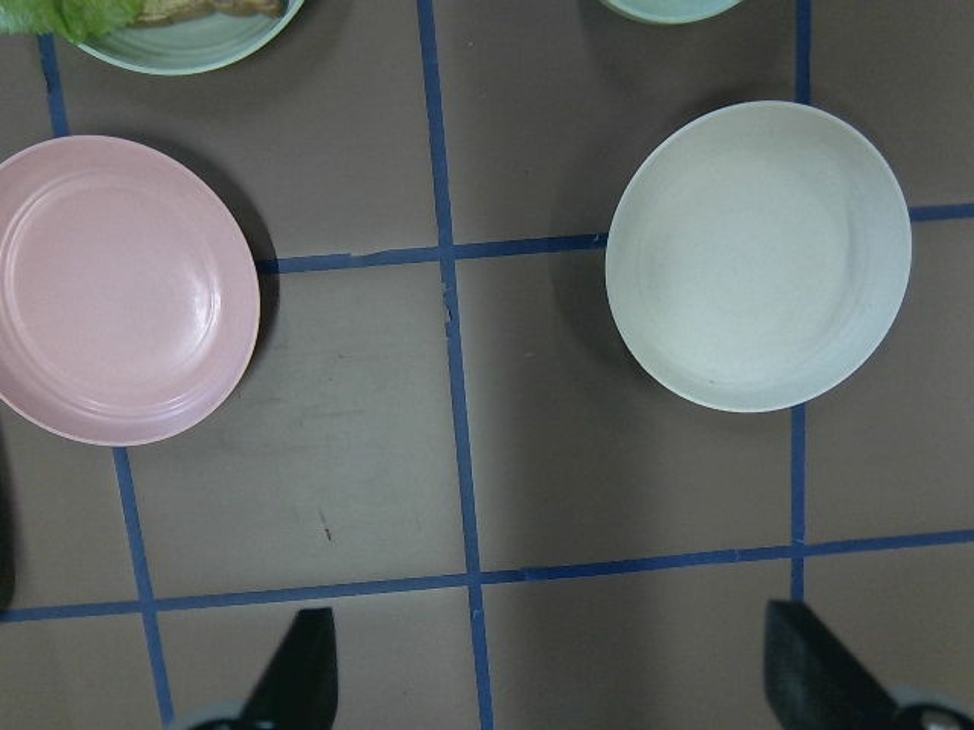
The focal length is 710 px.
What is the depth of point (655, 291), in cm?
47.6
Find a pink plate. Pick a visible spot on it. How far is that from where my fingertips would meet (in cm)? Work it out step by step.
Where the fingertips would meet: at (545, 620), depth: about 16.0 cm
Pink plate: at (130, 307), depth: about 47.7 cm
Forward = object depth - fingertip depth = 47.7 - 16.0 = 31.7 cm
Right of the fingertips: about -25.7 cm
Down from the fingertips: about -9.8 cm
Distance = sqrt(forward^2 + right^2 + down^2) = sqrt(31.7^2 + (-25.7)^2 + (-9.8)^2) = 42.0 cm
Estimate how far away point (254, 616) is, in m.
0.523
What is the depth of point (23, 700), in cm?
53.2
